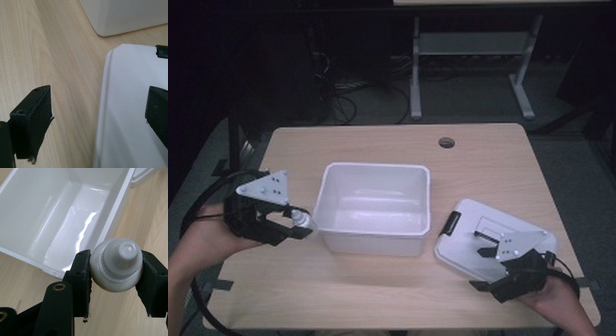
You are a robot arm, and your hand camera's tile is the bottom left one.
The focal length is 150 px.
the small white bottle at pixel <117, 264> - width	3.0 cm
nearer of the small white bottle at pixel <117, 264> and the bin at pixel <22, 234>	the small white bottle
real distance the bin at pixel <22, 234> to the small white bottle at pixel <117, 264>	27.9 cm
